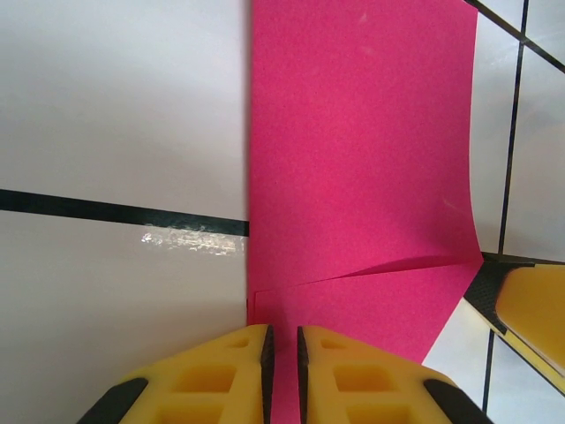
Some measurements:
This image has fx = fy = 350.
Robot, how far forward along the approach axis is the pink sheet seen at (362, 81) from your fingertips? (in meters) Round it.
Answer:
0.05 m
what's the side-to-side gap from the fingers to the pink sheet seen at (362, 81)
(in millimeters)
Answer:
Right by 24 mm
